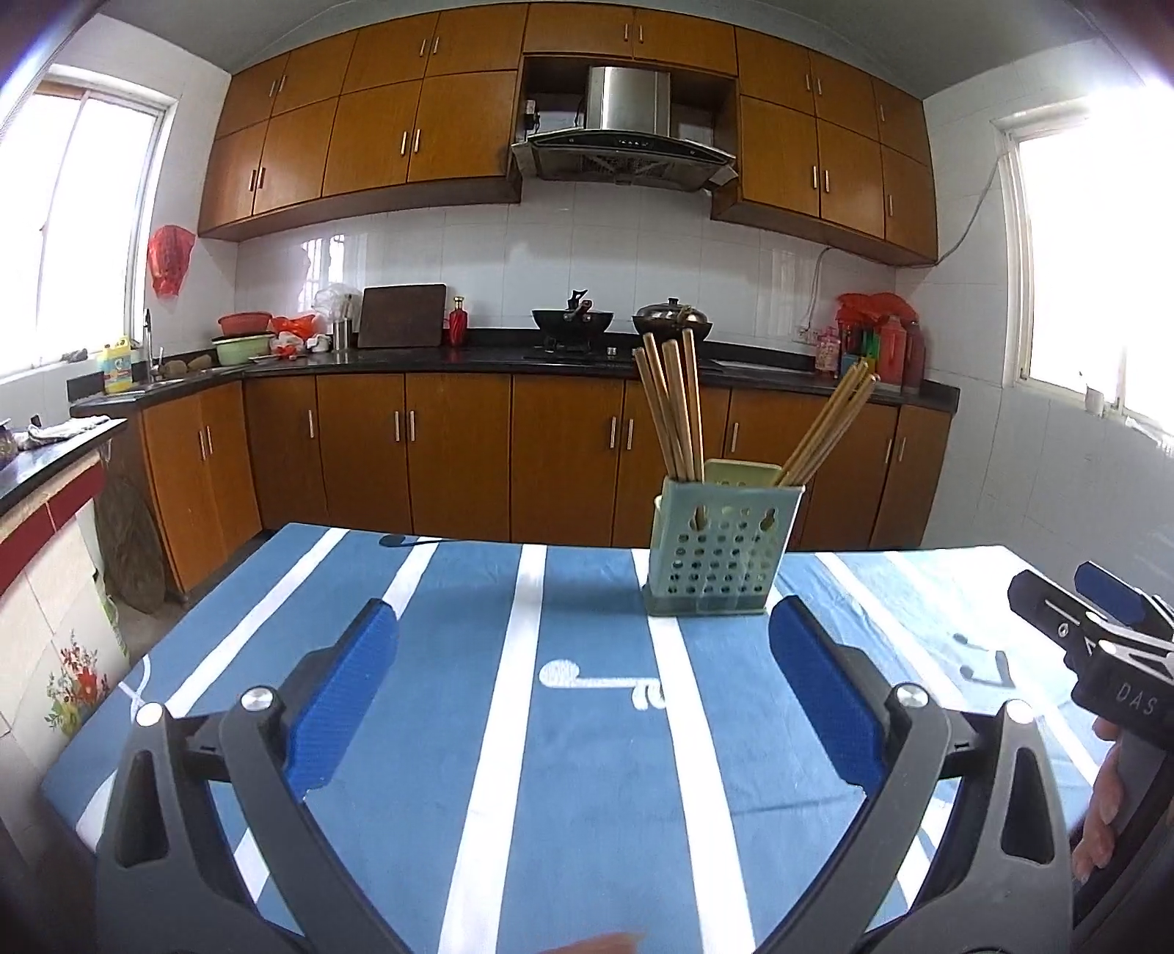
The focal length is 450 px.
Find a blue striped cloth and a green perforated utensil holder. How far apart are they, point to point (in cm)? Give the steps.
Blue striped cloth: pixel (560, 766), depth ≈ 25.1 cm
Green perforated utensil holder: pixel (719, 564), depth ≈ 40.6 cm
Difference across the image ≈ 17.8 cm
Depth difference = 40.6 - 25.1 = 15.5 cm
Distance = √(difference across the image² + depth difference²) = √(17.8² + 15.5²) = 23.6 cm
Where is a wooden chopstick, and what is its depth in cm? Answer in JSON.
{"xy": [642, 359], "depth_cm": 31.4}
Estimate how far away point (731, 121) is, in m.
1.39
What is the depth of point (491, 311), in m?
1.91
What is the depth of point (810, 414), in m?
1.52
